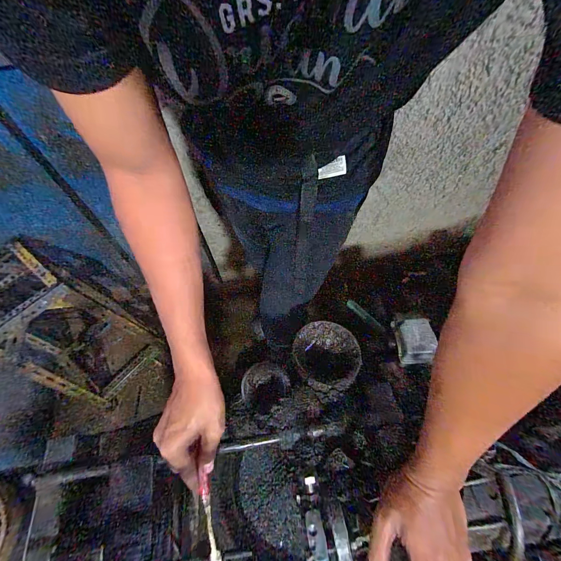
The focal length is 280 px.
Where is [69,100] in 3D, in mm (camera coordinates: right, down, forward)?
(-186, -159, 251)

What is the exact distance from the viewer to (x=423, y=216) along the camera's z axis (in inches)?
44.08

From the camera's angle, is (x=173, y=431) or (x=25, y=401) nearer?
(x=173, y=431)

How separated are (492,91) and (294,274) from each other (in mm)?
724

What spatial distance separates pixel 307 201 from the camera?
43.6cm

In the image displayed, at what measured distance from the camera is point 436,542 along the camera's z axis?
0.27 m

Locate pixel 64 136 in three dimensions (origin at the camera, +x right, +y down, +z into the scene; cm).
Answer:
(-56.5, -37.6, 74.3)

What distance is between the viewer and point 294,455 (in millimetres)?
395

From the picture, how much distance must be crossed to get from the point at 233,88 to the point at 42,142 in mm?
653

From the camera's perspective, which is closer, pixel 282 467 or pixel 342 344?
pixel 282 467

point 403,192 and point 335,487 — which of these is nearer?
point 335,487

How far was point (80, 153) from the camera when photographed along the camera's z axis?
2.628 feet

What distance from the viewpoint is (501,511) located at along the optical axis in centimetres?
30.1

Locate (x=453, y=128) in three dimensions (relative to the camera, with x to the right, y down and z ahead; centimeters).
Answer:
(48.9, -42.9, 80.5)

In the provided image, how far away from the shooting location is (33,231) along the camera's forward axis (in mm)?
873

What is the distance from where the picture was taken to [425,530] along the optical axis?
10.86 inches

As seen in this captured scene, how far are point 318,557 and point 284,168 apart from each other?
462mm

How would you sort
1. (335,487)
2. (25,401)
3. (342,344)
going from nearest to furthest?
(335,487)
(342,344)
(25,401)

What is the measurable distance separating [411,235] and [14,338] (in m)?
1.38

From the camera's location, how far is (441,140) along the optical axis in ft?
2.75

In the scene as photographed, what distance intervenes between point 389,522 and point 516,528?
12.9 cm

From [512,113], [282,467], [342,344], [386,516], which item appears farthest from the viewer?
[512,113]

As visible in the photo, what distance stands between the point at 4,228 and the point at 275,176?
2.923ft
